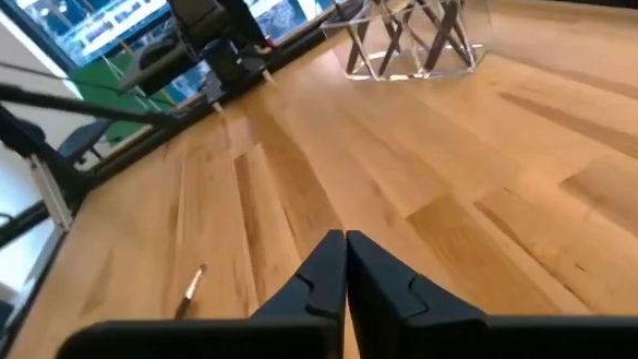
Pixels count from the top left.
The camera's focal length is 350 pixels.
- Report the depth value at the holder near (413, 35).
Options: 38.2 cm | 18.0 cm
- 38.2 cm
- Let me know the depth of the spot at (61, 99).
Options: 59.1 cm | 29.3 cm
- 59.1 cm
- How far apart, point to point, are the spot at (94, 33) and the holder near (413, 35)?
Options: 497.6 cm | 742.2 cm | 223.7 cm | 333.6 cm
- 333.6 cm
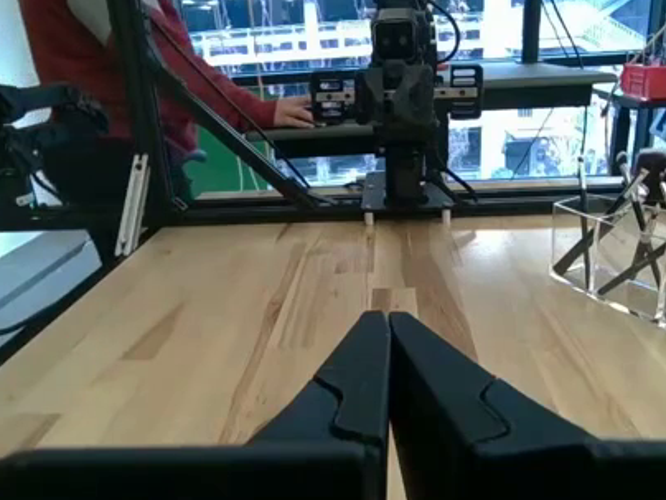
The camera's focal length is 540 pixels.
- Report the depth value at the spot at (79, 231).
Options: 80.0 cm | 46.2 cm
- 80.0 cm
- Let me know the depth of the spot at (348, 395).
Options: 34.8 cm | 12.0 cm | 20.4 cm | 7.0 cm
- 7.0 cm
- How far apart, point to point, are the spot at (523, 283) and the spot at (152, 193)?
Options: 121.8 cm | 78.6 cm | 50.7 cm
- 50.7 cm
